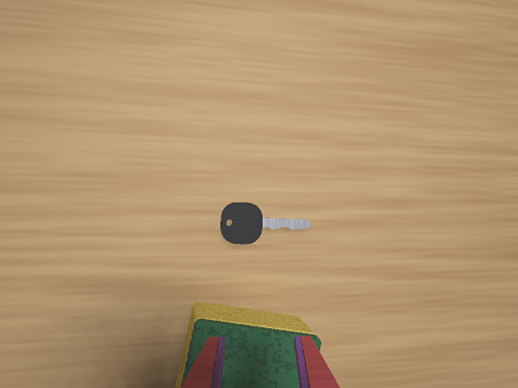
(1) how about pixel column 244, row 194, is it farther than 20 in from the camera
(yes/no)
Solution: No.
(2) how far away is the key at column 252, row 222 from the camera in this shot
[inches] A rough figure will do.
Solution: ~9 in.
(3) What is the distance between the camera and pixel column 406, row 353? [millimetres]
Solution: ~252 mm.
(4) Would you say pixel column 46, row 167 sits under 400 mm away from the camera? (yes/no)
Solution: Yes.
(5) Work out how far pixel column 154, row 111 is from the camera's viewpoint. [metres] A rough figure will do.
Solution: ~0.22 m.
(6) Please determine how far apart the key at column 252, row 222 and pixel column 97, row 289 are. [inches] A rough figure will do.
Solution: ~4 in.
